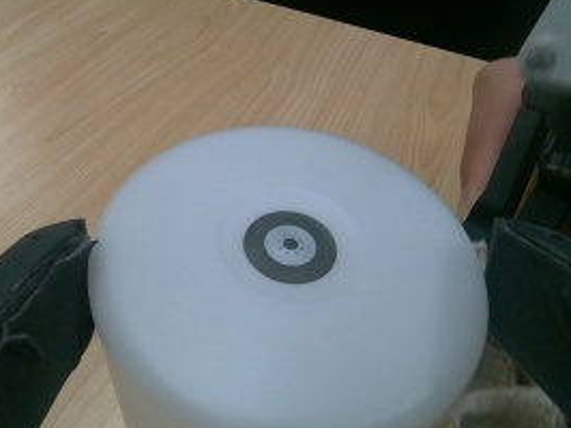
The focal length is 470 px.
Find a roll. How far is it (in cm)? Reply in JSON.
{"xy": [284, 272], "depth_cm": 8.0}
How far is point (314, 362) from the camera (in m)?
0.07
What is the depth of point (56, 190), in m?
0.27
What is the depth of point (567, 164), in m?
0.13
